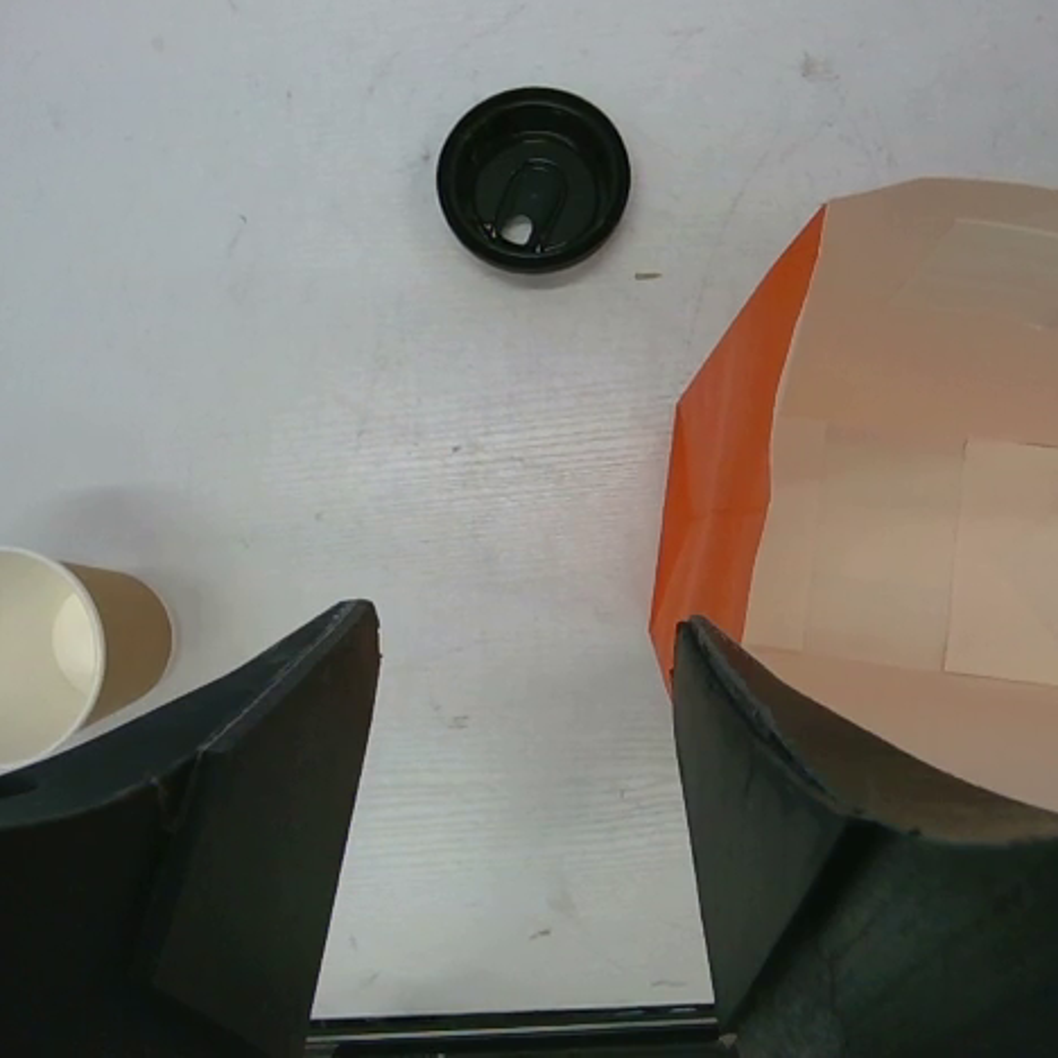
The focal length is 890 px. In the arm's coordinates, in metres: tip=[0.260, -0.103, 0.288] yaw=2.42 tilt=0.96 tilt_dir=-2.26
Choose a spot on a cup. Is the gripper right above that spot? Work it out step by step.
Cup: at (21, 645)
Going straight down, the gripper lands at: (573, 603)
Error right in the picture ~ -0.256 m
Error up in the picture ~ -0.022 m
Picture right, in the arm's axes = (cos(yaw), sin(yaw)) = (cos(2.42), sin(2.42)) = (-0.751, 0.661)
Picture up, in the arm's axes = (-sin(yaw), cos(yaw)) = (-0.661, -0.751)
Move = error right * picture right + error up * picture up = -0.256 * (-0.751, 0.661) + (-0.022) * (-0.661, -0.751) = (0.207, -0.153) m
New position = tip + move = (0.260, -0.103) + (0.207, -0.153) = (0.467, -0.256) m
Length of the move = sqrt(0.207**2 + (-0.153)**2) = 0.257 m
Lined up (within 0.02 m)? 0.257 >= 0.02, so no
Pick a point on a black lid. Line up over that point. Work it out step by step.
Black lid: at (534, 175)
Going straight down, the gripper lands at: (573, 603)
Error right in the picture ~ -0.019 m
Error up in the picture ~ 0.205 m
Picture right, in the arm's axes = (cos(yaw), sin(yaw)) = (cos(2.42), sin(2.42)) = (-0.751, 0.661)
Picture up, in the arm's axes = (-sin(yaw), cos(yaw)) = (-0.661, -0.751)
Move = error right * picture right + error up * picture up = -0.019 * (-0.751, 0.661) + 0.205 * (-0.661, -0.751) = (-0.121, -0.167) m
New position = tip + move = (0.260, -0.103) + (-0.121, -0.167) = (0.139, -0.270) m
Length of the move = sqrt((-0.121)**2 + (-0.167)**2) = 0.206 m
Lined up before the move (within 0.02 m)? 0.206 >= 0.02, so no
